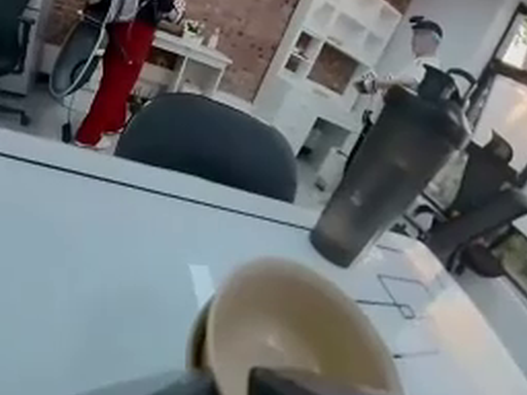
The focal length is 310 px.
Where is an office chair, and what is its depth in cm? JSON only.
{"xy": [206, 142], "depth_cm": 71.4}
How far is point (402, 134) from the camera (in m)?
0.258
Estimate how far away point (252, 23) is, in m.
2.752
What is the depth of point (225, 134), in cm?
72.1
